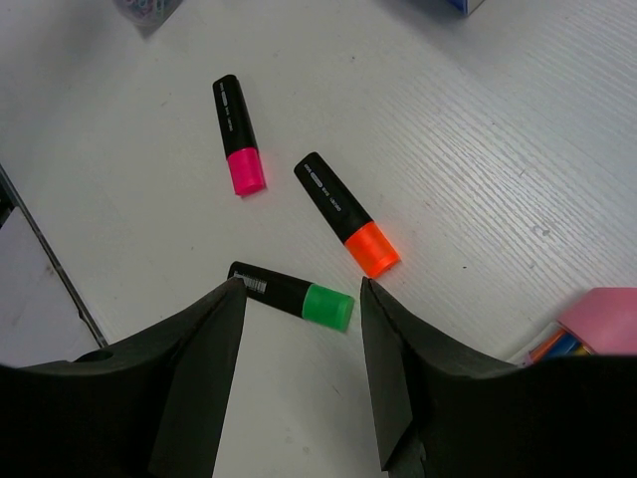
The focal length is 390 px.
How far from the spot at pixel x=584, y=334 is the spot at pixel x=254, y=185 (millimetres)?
About 237 mm, straight-line.
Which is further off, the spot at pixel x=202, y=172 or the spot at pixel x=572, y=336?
The spot at pixel x=202, y=172 is more distant.
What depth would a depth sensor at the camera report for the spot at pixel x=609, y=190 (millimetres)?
Somewhere near 231 mm.
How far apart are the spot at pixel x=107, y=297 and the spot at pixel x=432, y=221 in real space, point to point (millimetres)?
Best guess: 313 mm.
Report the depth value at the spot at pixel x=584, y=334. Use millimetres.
Maybe 197 mm.
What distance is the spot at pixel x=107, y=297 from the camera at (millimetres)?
379 mm or so.
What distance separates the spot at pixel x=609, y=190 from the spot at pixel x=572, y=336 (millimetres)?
The distance is about 94 mm.
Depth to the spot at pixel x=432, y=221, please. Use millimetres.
It's 268 mm away.
